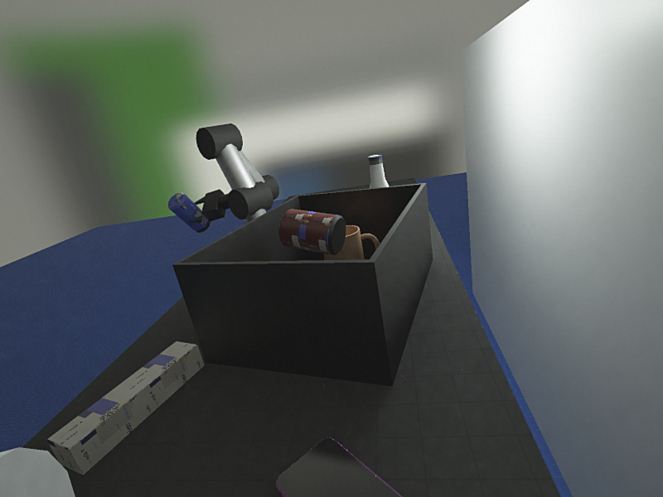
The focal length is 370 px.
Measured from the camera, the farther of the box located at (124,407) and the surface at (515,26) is the surface at (515,26).
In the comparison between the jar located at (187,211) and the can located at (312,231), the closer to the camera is the can.
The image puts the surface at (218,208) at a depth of 1.18 m.
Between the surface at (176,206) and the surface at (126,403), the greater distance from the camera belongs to the surface at (176,206).
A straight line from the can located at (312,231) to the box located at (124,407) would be 0.38 m long.
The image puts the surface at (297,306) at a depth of 0.47 m.
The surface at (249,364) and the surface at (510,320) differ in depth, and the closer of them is the surface at (249,364).
